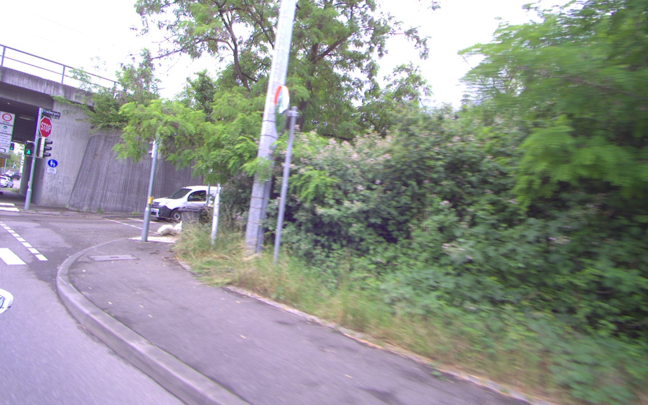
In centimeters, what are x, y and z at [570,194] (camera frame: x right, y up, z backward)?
(351, 23, -477)

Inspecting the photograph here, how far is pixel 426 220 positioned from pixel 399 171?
966mm

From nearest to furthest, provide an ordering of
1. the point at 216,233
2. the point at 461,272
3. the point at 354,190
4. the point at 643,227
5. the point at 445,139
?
1. the point at 643,227
2. the point at 461,272
3. the point at 445,139
4. the point at 354,190
5. the point at 216,233

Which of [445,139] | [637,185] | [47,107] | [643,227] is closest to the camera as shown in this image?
[637,185]

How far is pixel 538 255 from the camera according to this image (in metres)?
4.37

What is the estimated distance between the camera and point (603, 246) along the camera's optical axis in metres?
4.12

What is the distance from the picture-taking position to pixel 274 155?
283 inches

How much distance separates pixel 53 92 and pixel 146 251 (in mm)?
14774

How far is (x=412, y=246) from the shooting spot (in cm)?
624

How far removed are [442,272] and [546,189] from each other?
1801 mm

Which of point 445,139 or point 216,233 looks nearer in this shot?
point 445,139

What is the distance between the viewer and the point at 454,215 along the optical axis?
5125 millimetres

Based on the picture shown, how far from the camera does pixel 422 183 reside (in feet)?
19.8

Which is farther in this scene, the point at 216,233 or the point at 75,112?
the point at 75,112

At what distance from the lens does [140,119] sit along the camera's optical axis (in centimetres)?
724

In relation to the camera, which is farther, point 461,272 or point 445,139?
point 445,139

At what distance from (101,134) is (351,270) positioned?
17.3 meters

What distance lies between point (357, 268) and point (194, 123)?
530 cm

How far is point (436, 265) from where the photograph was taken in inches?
202

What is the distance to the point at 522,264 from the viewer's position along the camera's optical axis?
174 inches

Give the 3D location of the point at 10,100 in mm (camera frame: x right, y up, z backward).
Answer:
(-15531, 5274, -16405)

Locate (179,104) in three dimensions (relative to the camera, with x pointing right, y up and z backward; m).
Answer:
(-3.53, 2.48, -8.06)

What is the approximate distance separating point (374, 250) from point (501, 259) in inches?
78.9
